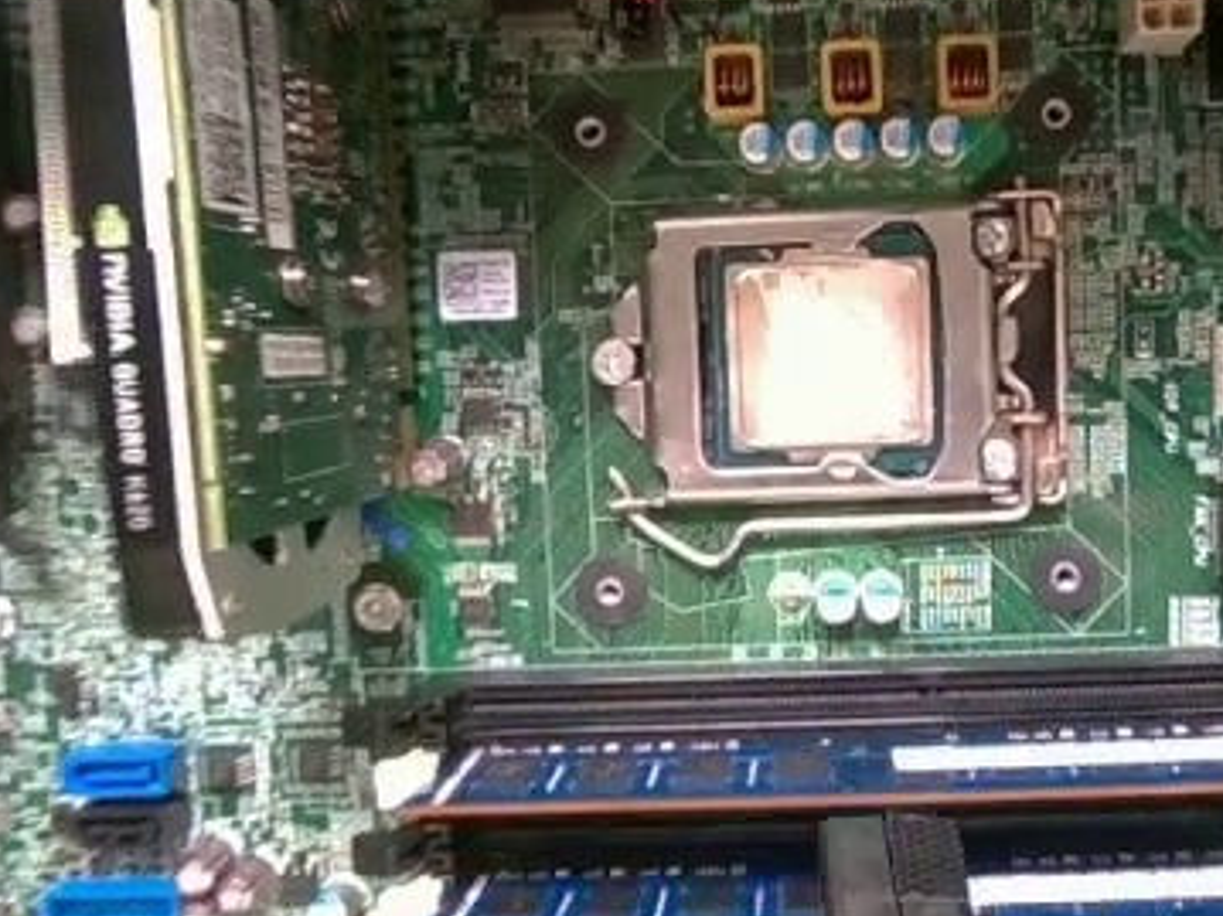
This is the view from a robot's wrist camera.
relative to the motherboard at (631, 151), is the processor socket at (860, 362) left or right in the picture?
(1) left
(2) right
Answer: (2) right
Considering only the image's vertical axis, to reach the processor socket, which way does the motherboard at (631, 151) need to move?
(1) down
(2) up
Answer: (1) down
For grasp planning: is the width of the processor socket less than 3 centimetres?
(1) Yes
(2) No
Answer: (2) No
